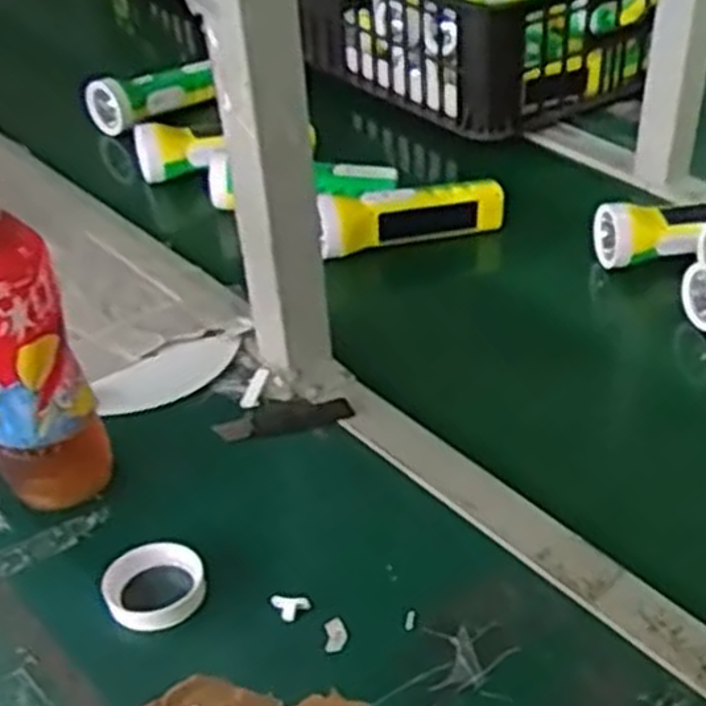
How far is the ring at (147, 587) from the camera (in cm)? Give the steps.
Endpoints: (100, 587), (207, 587)
Actual size ≈ 6.1 cm
Size in pixels = 207 - 100 = 107 px
Focal length ≈ 990 px
Depth = focal length * actual size / size in pixels = 990 * 6.1 / 107 = 56.4 cm
